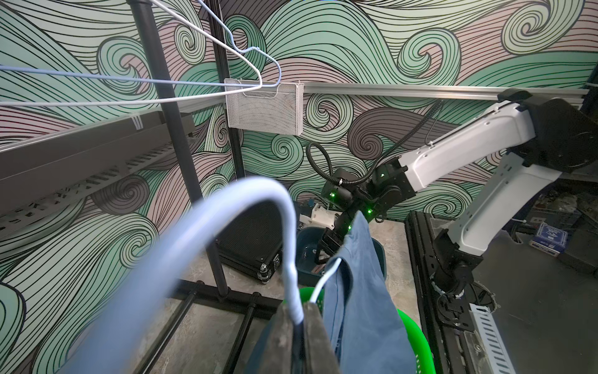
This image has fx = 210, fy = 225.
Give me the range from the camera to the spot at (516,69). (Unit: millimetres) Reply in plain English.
Looking through the camera, the spot at (516,69) is about 535 mm away.

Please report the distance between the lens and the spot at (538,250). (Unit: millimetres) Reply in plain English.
The spot at (538,250) is at a depth of 636 mm.

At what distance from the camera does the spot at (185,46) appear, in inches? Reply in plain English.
The camera sees the spot at (185,46) at a depth of 24.5 in.

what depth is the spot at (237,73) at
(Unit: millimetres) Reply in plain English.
The z-distance from the camera to the spot at (237,73) is 768 mm.

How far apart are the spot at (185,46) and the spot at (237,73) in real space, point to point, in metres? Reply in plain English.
Between the spot at (185,46) and the spot at (237,73), the distance is 0.186 m.

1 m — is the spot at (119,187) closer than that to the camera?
Yes.

